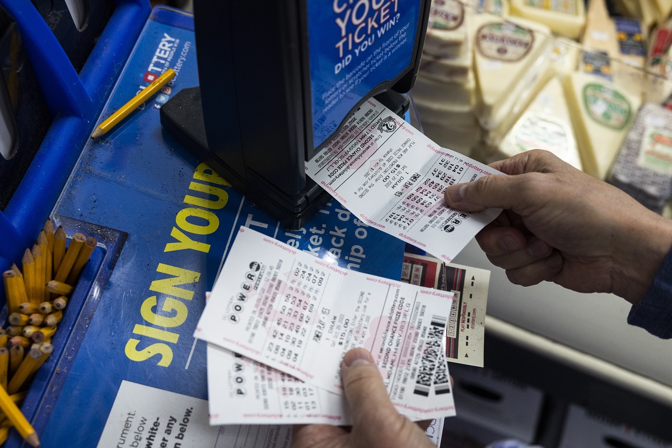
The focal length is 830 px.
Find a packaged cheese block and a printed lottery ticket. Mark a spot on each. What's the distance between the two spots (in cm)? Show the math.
Packaged cheese block: pixel (503, 56), depth: about 88.4 cm
Printed lottery ticket: pixel (327, 320), depth: about 53.6 cm
Offset in the image plane: about 30.3 cm
Depth offset = 88.4 - 53.6 = 34.8 cm
Total distance = sqrt(offset in the image plane^2 + depth offset^2) = sqrt(30.3^2 + 34.8^2) = 46.1 cm
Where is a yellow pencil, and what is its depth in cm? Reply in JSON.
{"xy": [133, 103], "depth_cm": 62.6}
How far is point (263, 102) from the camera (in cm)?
51.2
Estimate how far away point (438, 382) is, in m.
0.52
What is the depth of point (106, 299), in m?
0.55
